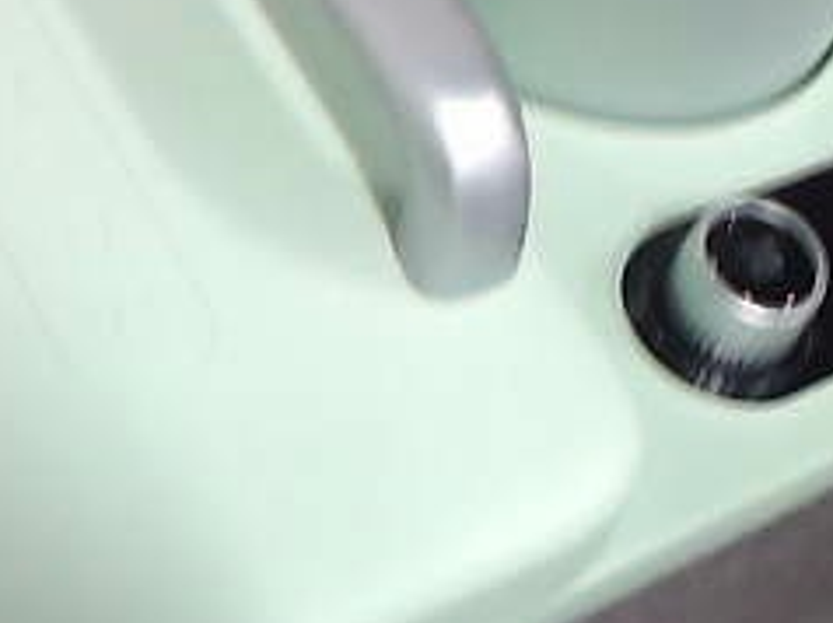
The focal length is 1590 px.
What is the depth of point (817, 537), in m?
0.409
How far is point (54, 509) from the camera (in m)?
0.259
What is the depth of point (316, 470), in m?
0.276
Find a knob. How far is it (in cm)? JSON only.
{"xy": [750, 278], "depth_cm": 34.5}
